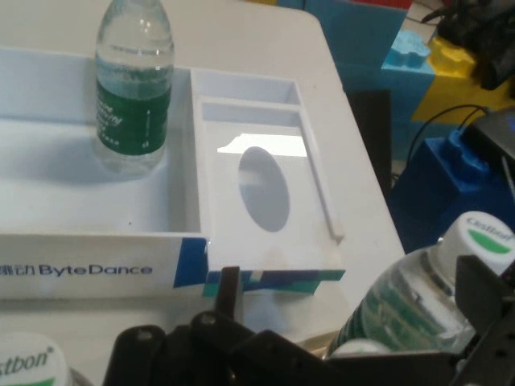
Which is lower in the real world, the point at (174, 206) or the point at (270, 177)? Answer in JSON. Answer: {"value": "point at (174, 206)"}
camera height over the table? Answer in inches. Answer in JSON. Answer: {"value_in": 13.7}
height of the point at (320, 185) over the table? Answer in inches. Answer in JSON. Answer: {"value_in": 3.1}
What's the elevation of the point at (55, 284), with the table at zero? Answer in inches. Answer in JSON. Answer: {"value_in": 0.7}
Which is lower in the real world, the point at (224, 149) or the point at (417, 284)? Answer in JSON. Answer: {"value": "point at (224, 149)"}
